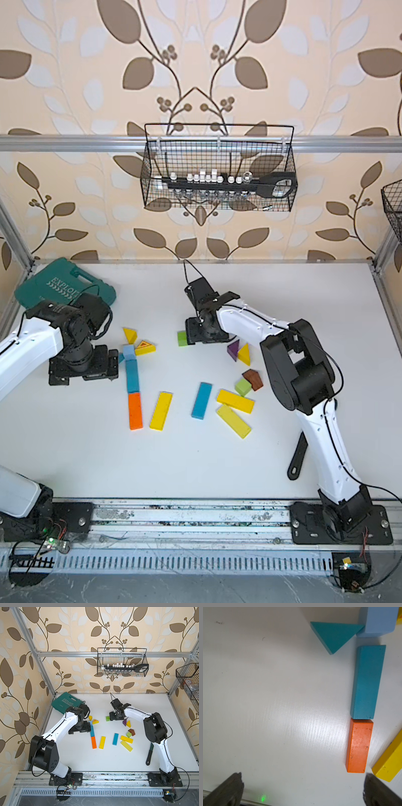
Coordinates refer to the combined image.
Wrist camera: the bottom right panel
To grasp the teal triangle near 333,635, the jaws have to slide right.
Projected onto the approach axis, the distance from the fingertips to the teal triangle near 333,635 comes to 9.2 cm.
